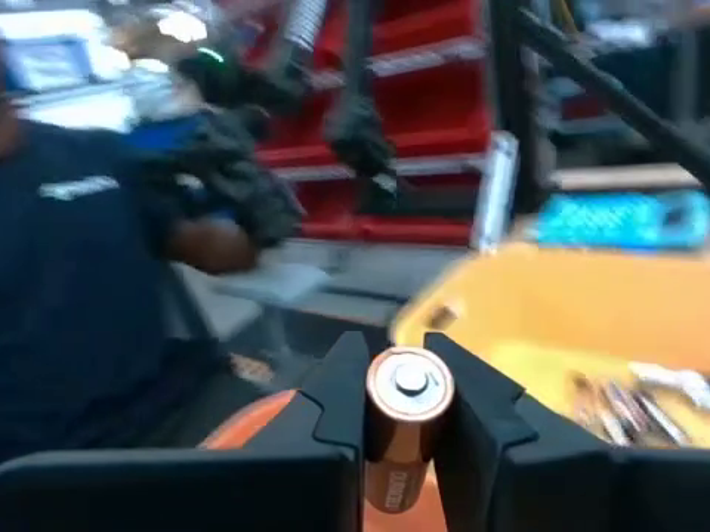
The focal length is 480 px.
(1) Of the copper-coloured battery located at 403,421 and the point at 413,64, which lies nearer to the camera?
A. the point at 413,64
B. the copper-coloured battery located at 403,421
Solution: B
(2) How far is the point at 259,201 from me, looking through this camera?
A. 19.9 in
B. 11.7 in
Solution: A
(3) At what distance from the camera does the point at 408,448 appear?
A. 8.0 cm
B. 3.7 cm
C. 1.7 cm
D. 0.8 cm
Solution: A
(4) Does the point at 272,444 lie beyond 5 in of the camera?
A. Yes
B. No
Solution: B
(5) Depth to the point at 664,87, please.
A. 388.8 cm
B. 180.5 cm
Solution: B
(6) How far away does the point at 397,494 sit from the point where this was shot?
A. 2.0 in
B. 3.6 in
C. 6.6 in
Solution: B
